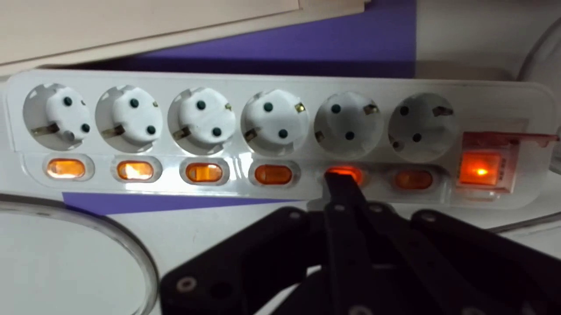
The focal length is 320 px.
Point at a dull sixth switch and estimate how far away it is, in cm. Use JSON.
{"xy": [413, 179], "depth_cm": 19.2}
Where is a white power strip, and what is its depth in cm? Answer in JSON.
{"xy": [239, 158], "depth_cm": 19.1}
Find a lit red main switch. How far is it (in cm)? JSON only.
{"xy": [480, 168], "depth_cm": 19.2}
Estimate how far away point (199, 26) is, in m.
0.207
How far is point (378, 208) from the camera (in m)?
0.128
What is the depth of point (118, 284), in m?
0.253
